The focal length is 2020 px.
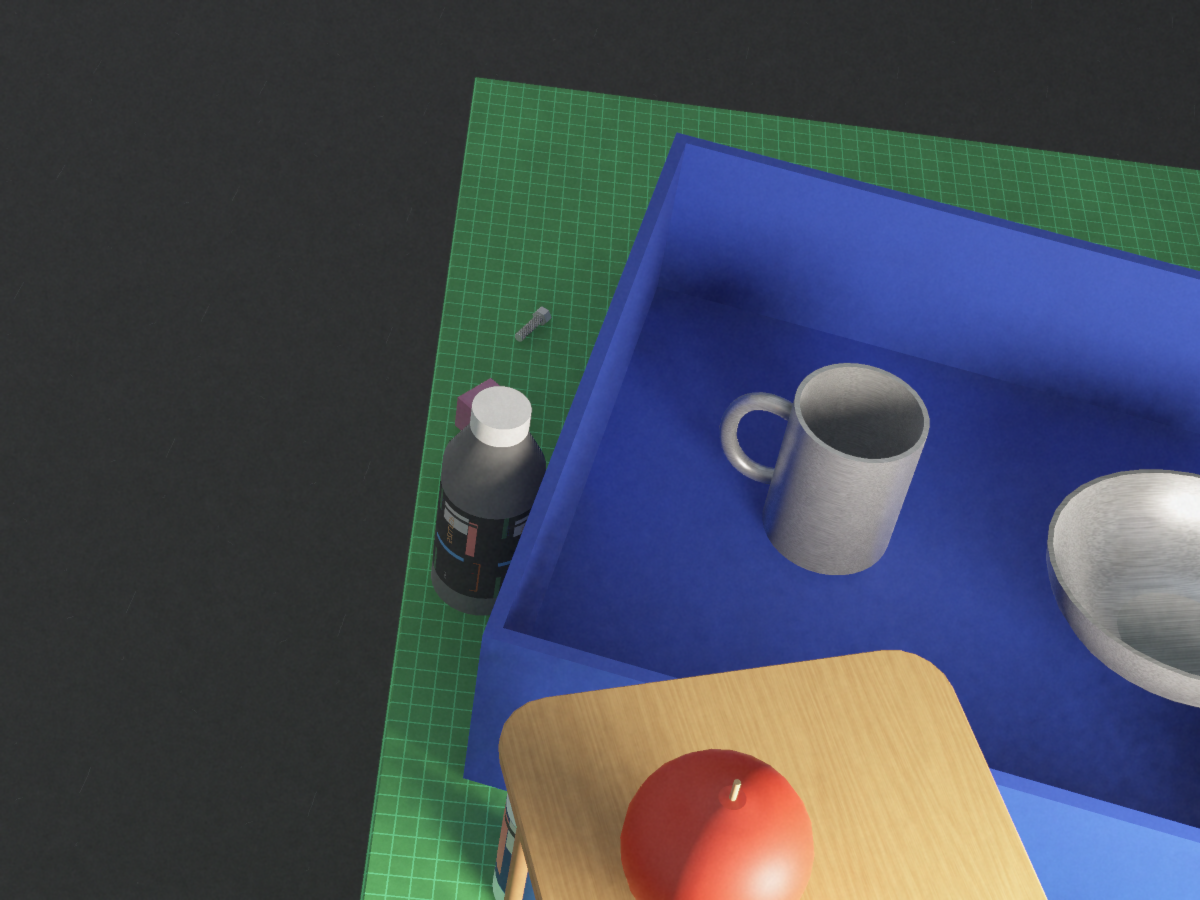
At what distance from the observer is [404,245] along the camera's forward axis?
8.261 ft

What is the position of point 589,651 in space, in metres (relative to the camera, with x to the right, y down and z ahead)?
(-0.006, 0.108, 1.085)

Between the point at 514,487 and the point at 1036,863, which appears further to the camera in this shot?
the point at 514,487

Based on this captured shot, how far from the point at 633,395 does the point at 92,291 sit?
1.340 m

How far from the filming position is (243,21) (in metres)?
2.784

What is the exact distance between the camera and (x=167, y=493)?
2.201 metres

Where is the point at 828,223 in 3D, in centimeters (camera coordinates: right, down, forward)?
(13.8, -13.7, 121.7)

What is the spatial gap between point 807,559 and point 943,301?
0.672ft

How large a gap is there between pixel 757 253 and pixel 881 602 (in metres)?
0.244

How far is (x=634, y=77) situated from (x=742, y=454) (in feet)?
5.700

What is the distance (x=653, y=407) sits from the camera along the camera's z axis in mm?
1215

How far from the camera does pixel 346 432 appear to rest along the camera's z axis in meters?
2.294

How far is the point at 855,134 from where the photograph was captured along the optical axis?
1.425 m

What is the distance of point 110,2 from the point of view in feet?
9.105

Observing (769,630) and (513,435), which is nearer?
(513,435)

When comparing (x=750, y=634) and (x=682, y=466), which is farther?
(x=682, y=466)

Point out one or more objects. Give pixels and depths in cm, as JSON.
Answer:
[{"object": "bolt", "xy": [533, 323], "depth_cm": 124.5}]

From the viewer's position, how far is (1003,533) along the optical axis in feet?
3.875
